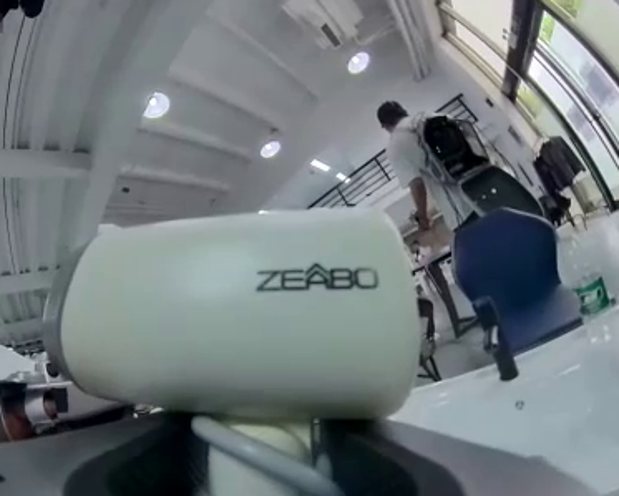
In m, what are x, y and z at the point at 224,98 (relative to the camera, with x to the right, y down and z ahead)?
(-1.849, -3.560, 5.316)

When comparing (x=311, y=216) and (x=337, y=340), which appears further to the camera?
(x=311, y=216)

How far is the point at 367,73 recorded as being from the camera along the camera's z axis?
604.4cm

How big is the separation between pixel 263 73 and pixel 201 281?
670.0cm

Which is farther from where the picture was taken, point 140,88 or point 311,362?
point 140,88

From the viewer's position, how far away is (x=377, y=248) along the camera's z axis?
7.5 centimetres

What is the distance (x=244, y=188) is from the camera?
26.834 feet

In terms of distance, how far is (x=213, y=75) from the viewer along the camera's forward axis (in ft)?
15.467

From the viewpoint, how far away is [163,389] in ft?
0.201

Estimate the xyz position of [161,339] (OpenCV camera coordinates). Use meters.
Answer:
(-0.041, 0.025, 0.059)

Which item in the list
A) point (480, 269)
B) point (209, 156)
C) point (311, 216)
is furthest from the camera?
point (209, 156)

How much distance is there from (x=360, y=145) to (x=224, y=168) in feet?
13.277

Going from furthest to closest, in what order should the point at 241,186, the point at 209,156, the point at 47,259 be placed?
1. the point at 241,186
2. the point at 209,156
3. the point at 47,259

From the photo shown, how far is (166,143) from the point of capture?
5.595 meters

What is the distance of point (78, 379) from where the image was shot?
0.057 metres

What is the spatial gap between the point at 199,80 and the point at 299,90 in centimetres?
261.2

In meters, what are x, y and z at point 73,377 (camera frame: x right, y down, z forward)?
(-0.083, 0.044, 0.057)

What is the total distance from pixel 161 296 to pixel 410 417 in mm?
614

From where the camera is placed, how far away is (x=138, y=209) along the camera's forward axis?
660.2 cm

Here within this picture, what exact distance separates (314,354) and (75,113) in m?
2.209

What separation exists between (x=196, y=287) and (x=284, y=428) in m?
0.058

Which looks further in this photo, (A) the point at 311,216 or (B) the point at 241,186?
(B) the point at 241,186

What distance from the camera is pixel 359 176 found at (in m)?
6.791
